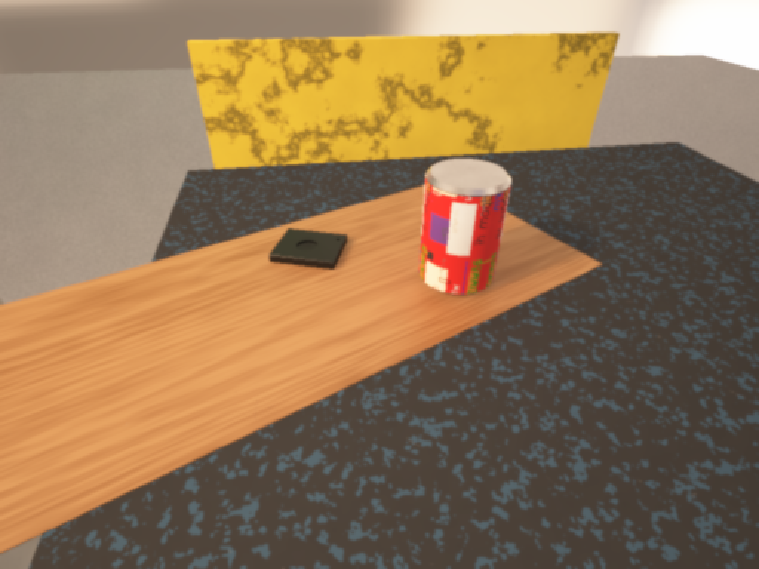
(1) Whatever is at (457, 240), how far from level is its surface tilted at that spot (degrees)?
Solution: 90°
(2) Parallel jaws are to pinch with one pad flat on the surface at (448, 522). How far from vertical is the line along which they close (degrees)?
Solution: 0°
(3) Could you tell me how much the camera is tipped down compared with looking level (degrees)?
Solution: 37°
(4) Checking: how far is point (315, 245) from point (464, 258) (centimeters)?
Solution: 17.2 cm
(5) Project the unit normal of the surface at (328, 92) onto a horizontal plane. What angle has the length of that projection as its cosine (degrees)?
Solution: 0°
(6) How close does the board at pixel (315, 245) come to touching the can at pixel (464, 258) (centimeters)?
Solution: 8.6 cm
